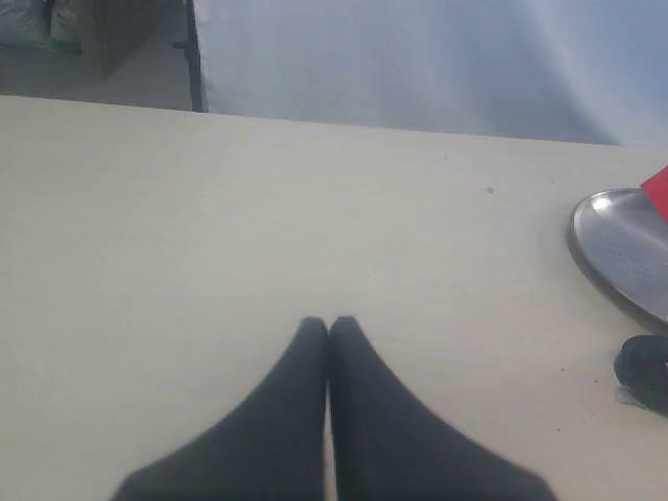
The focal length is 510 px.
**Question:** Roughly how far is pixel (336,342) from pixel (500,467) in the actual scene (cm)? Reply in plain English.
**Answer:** Best guess: 5 centimetres.

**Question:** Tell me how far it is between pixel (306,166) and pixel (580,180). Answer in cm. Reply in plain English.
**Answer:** Around 33 centimetres.

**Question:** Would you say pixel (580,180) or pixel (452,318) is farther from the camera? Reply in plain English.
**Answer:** That would be pixel (580,180).

